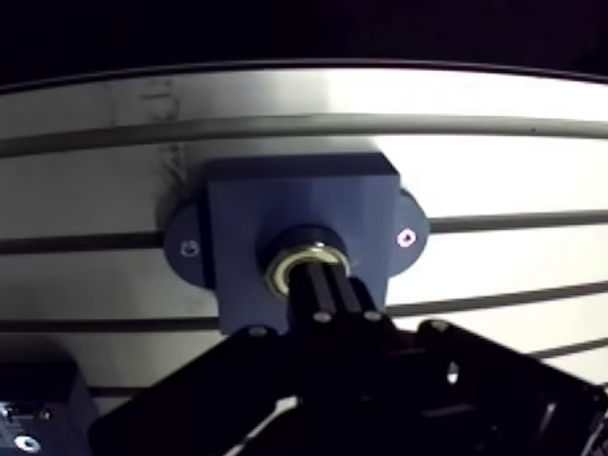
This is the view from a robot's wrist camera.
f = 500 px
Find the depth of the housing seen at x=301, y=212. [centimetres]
Approximately 19.5 cm.
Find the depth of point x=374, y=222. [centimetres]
Approximately 20.2 cm.
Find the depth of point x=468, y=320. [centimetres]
Approximately 27.0 cm.
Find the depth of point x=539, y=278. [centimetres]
Approximately 26.3 cm.
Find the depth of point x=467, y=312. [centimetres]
Approximately 26.8 cm.
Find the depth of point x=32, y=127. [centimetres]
Approximately 18.5 cm.
